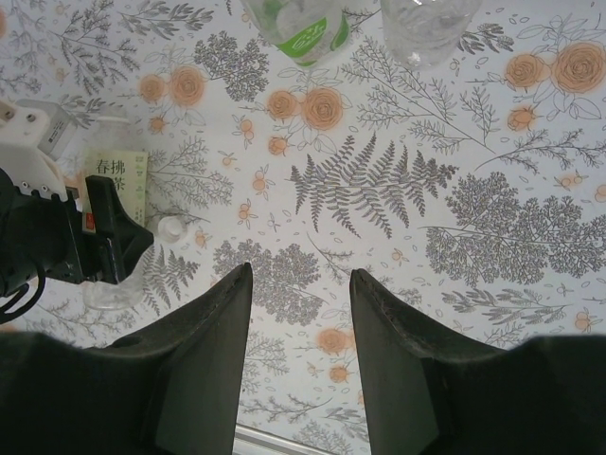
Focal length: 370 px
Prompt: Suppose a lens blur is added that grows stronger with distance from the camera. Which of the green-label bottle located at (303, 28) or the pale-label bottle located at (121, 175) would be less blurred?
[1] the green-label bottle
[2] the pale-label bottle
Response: 1

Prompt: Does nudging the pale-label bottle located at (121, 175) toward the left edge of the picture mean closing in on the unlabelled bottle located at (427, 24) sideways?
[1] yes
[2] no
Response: 2

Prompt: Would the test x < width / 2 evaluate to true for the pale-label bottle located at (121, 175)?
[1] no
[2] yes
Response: 2

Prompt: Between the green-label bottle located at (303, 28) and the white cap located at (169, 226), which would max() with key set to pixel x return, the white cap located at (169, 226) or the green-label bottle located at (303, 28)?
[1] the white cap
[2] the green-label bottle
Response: 2

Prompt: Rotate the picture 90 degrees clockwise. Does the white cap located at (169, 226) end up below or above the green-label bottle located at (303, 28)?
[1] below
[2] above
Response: 2

